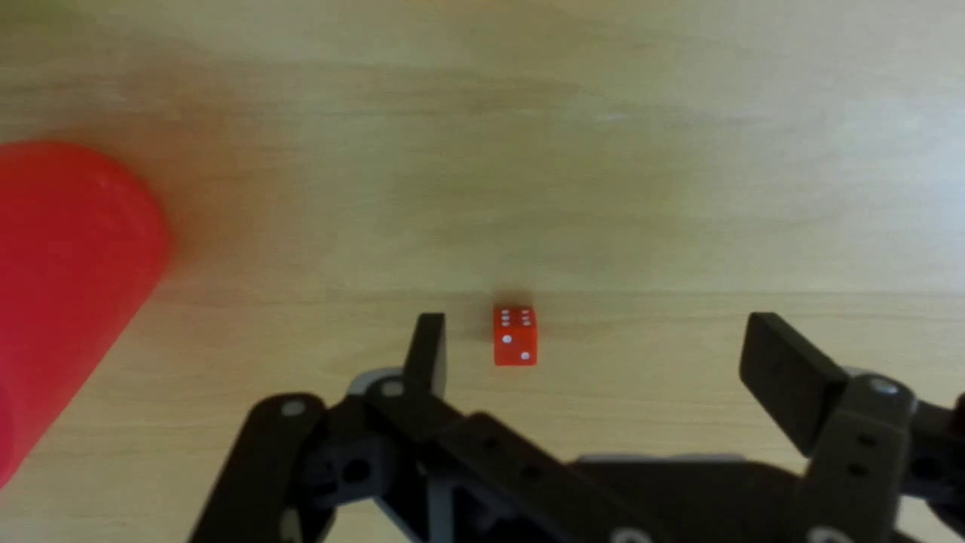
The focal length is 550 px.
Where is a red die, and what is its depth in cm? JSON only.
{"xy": [514, 319], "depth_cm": 19.4}
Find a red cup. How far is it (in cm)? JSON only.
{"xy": [85, 242], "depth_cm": 14.0}
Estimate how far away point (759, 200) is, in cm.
18.5
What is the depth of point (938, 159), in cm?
17.9
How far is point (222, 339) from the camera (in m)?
0.206
